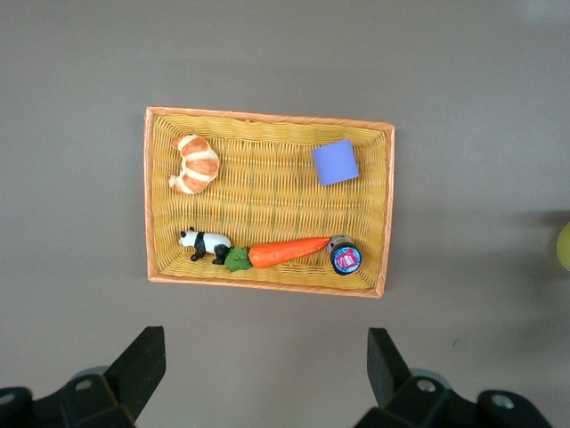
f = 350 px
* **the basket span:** 39.8 cm
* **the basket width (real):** 27.9 cm
